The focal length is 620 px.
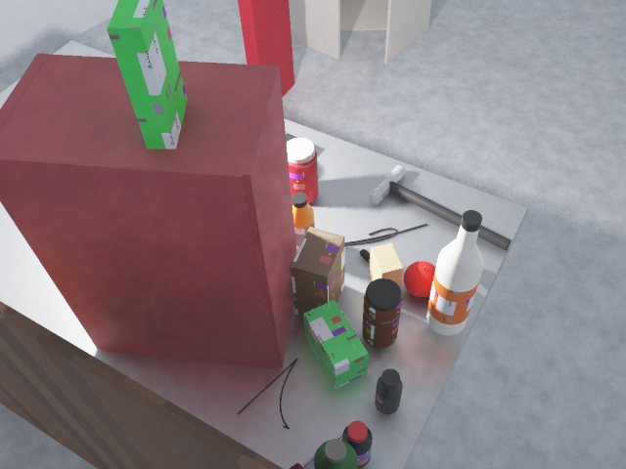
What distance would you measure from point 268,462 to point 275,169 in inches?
15.76

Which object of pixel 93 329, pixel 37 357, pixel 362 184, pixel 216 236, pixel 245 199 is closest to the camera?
pixel 245 199

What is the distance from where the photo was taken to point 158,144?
2.472 feet

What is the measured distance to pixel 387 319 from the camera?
1.059 m

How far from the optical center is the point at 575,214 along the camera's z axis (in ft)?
7.507

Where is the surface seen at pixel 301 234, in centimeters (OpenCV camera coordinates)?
(-2.2, 0.1, 122.6)

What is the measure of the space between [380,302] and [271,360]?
227 millimetres

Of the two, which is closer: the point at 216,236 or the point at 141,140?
the point at 141,140

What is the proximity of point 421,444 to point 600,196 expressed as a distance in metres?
1.213

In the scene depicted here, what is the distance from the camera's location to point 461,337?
115.3cm

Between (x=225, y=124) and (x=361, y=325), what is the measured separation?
0.542 meters

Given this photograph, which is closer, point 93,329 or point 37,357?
point 37,357

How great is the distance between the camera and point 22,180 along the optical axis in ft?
2.580

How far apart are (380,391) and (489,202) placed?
1.800 feet

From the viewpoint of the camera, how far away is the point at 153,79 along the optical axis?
677 millimetres

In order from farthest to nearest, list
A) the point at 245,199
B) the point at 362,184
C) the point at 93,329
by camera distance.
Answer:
the point at 362,184, the point at 93,329, the point at 245,199

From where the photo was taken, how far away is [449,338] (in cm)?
115.3

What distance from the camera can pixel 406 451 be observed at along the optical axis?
102.6cm

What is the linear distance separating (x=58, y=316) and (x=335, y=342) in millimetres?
562

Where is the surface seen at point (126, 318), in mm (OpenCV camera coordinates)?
(-316, 142, 1046)

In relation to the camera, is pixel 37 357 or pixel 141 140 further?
pixel 37 357

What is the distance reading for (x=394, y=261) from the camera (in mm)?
1158

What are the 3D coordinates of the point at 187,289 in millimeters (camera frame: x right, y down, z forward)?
(-193, 85, 946)
